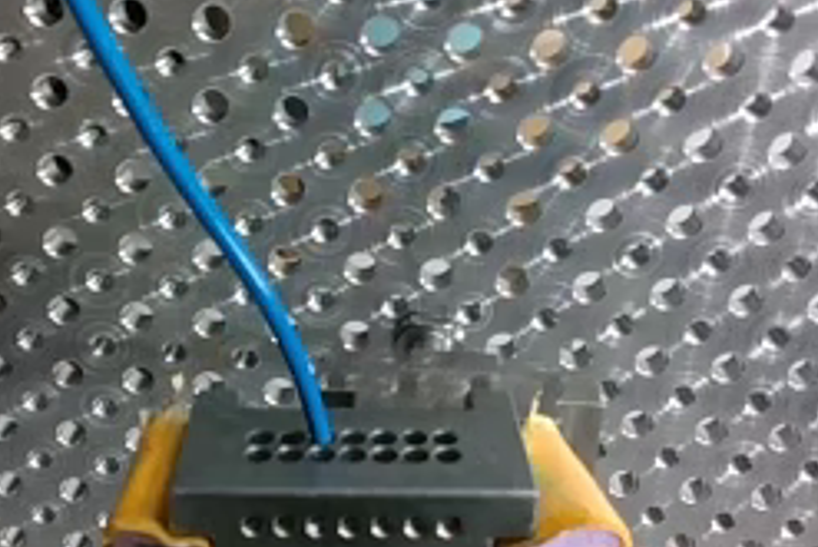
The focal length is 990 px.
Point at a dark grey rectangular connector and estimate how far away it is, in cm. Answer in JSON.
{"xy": [418, 485], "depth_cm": 11.2}
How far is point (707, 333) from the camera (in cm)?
26.5
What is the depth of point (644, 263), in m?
0.26
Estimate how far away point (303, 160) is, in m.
0.25
